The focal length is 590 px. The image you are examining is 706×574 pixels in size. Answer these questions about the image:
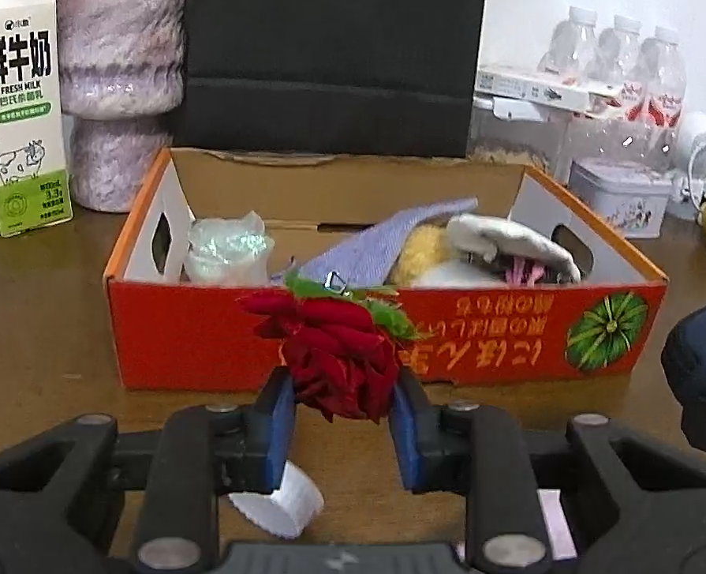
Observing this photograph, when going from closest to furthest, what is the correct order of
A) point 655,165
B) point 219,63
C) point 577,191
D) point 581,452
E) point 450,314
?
point 581,452, point 450,314, point 219,63, point 577,191, point 655,165

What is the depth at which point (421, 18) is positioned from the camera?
0.457 meters

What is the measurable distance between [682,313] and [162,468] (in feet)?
1.535

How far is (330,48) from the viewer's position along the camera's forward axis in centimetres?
46.6

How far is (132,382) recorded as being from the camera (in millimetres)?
304

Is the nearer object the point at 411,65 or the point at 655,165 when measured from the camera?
the point at 411,65

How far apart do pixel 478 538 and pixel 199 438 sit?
0.047m

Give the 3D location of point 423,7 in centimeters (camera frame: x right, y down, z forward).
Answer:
(6.0, -23.3, 45.2)

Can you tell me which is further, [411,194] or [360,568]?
[411,194]

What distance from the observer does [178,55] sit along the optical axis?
467 millimetres

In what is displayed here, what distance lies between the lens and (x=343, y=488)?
0.267 m

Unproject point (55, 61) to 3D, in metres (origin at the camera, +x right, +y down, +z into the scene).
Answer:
(-0.246, -0.181, 0.414)

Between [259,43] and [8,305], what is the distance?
0.952 feet

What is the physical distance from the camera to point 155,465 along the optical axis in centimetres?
8.1

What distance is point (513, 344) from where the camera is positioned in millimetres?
327

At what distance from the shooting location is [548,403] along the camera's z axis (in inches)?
13.05

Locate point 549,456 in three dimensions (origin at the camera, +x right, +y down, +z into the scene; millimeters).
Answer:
(34, 30, 97)

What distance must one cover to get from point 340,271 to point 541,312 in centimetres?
14.8

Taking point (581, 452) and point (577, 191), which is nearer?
point (581, 452)

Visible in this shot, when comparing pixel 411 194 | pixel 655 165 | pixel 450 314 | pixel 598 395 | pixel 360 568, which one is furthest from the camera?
pixel 655 165

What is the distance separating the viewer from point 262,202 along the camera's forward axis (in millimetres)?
495

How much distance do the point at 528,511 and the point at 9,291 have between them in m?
0.409

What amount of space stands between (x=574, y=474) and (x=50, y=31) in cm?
47.9
